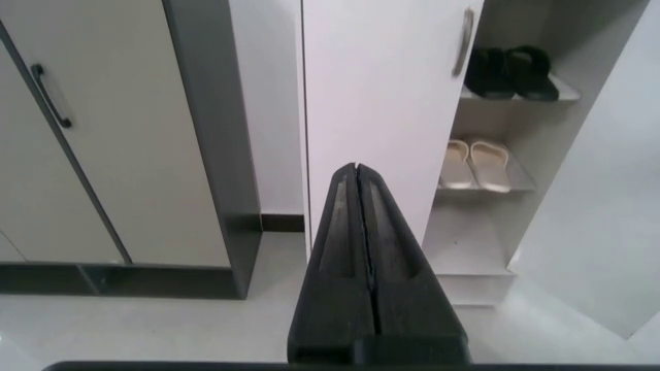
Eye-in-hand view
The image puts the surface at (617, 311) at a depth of 72.3 cm.
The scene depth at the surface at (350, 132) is 62.2 cm.
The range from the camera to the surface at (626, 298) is 69.9 cm.
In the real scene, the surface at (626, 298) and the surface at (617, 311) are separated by 4.4 cm, point to point.
